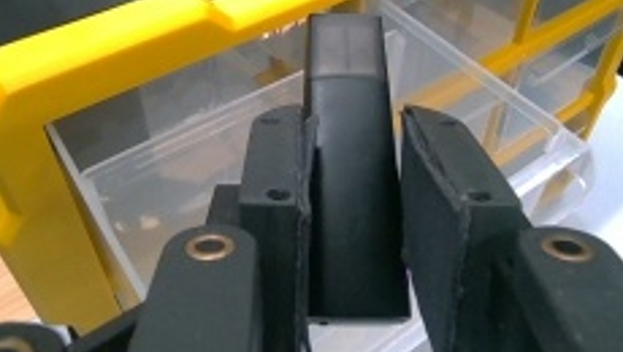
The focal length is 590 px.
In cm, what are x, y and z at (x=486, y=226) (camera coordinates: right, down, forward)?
(2.2, 0.6, 7.6)

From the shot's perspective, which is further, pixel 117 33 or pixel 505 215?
pixel 117 33

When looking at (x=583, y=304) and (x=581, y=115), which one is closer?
(x=583, y=304)

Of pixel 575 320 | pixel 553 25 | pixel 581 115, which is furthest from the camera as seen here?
pixel 581 115

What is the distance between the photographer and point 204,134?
170 mm

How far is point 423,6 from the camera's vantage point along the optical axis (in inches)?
9.68

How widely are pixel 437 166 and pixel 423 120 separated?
0.02 metres

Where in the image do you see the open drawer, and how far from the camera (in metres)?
(450, 69), 0.187 metres

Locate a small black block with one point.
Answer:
(348, 69)

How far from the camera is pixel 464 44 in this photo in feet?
0.95

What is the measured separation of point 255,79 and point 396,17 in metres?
0.05

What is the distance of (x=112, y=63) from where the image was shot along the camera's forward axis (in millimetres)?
153

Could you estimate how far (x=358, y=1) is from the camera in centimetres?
20.7

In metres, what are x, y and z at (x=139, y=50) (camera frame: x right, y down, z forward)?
(-0.047, -0.034, 0.156)

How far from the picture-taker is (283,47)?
0.20 metres

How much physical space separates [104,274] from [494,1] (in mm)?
213

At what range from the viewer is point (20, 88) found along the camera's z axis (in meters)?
0.14

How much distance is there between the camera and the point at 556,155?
15.6 cm

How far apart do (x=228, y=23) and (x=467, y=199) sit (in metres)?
0.12
